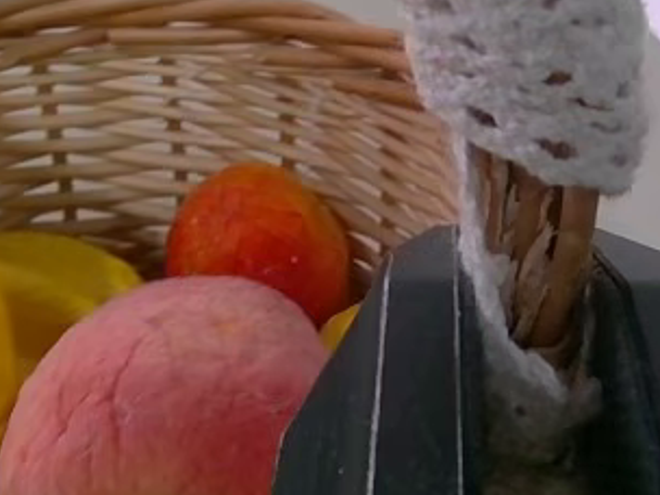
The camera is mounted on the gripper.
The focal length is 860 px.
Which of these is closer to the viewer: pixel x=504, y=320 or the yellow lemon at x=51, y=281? Pixel x=504, y=320 is closer to the camera.
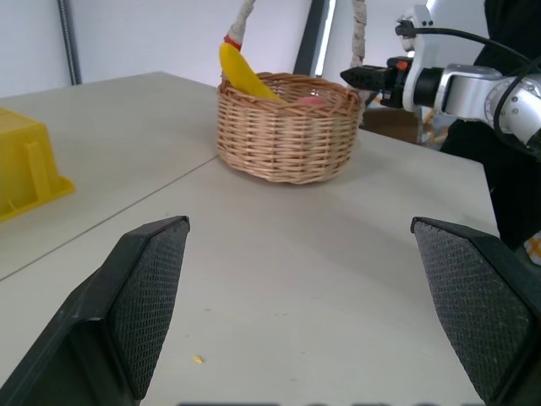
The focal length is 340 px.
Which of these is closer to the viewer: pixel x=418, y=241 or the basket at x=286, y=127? Pixel x=418, y=241 is closer to the camera.
